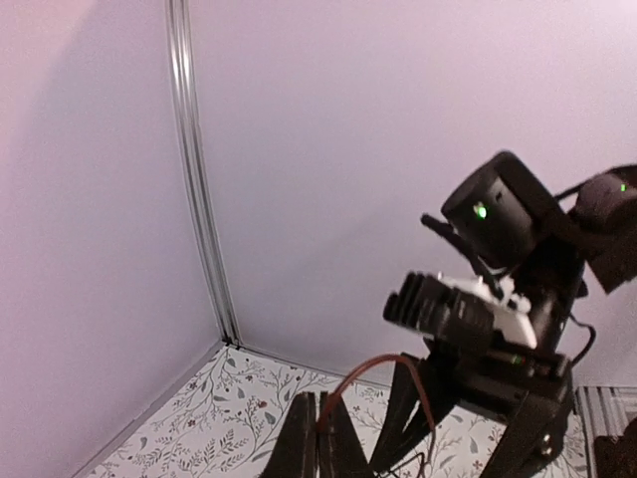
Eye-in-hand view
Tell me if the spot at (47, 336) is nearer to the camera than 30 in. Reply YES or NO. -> YES.
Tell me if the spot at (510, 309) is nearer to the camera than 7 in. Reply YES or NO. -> YES.
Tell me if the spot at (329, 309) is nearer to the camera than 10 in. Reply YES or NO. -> NO.
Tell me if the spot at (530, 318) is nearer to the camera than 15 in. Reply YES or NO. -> YES.
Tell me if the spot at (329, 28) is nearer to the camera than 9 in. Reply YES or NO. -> NO.
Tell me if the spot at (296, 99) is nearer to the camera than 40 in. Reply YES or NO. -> YES.
